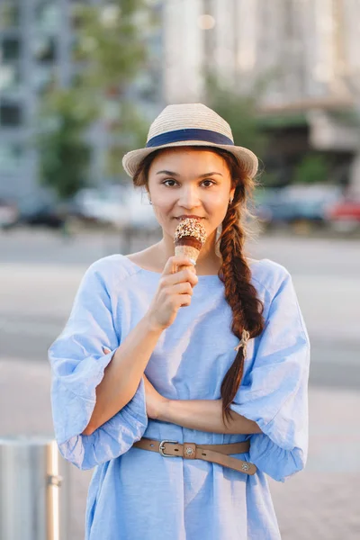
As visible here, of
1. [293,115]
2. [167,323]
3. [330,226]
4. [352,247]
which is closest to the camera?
[167,323]

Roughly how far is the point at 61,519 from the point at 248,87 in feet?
197

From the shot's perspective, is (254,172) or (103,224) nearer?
(254,172)

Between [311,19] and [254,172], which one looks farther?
[311,19]

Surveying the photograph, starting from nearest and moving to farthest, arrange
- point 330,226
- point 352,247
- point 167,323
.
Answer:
point 167,323 → point 352,247 → point 330,226

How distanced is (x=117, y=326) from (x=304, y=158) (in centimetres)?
6556

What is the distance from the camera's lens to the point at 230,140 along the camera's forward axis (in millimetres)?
2318

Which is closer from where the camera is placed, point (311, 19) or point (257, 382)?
point (257, 382)

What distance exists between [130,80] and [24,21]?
40.4 m

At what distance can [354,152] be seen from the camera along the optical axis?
218 feet

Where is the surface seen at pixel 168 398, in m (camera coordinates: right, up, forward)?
(-0.02, -0.28, 2.29)

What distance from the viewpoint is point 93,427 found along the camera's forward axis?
87.4 inches

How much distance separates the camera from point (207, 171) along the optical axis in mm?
2258

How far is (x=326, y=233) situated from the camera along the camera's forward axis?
38.8 meters

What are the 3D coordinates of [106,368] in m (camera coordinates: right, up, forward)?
(-0.16, -0.21, 2.20)

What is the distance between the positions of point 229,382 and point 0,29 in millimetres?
75242

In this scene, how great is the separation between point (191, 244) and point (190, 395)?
1.15 ft

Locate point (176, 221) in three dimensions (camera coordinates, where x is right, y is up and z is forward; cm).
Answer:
(-1, 11, 227)

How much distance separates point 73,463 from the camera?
2.26m

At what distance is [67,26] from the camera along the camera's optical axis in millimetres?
75188

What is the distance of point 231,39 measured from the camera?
2825 inches

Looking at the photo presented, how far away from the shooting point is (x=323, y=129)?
63.0 metres

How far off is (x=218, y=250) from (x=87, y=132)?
70528 millimetres
